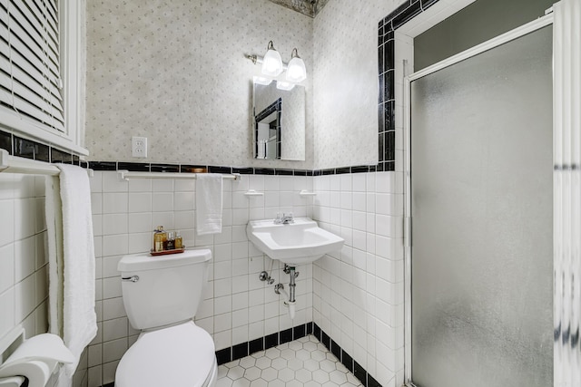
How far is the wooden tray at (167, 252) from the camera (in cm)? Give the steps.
Edges: (150, 254), (184, 250)
Real size ≈ 19.6 cm
Size in the image = √((184 - 150)² + (254 - 250)²) = 34 px
Focal length ≈ 250 px
Distance from the camera = focal length × real size / size in the image = 250 × 19.6 / 34 = 144.1 cm
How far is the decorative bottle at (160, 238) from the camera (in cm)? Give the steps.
Edges: (160, 225), (159, 252)
Real size ≈ 15.2 cm
Size in the image = √((160 - 159)² + (252 - 225)²) = 27 px
Distance from the camera = focal length × real size / size in the image = 250 × 15.2 / 27 = 140.7 cm
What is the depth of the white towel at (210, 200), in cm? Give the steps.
Edges: (208, 173), (208, 234)
Real size ≈ 36.7 cm
Size in the image = 234 - 173 = 61 px
Distance from the camera = focal length × real size / size in the image = 250 × 36.7 / 61 = 150.4 cm
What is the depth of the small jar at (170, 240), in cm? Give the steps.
Edges: (170, 231), (169, 250)
Real size ≈ 10.7 cm
Size in the image = √((170 - 169)² + (250 - 231)²) = 19 px
Distance from the camera = focal length × real size / size in the image = 250 × 10.7 / 19 = 140.8 cm
